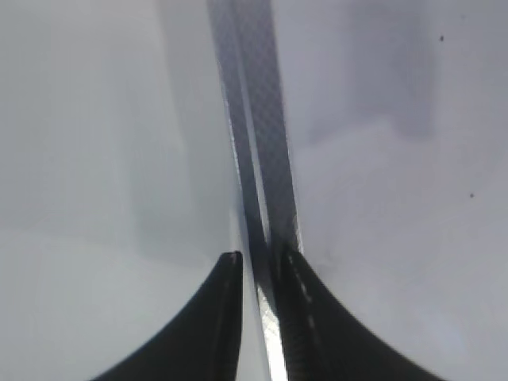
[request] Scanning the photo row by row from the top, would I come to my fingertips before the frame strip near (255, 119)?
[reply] no
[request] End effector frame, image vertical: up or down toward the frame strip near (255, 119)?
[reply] up
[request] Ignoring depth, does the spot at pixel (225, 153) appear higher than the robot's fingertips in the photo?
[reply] yes
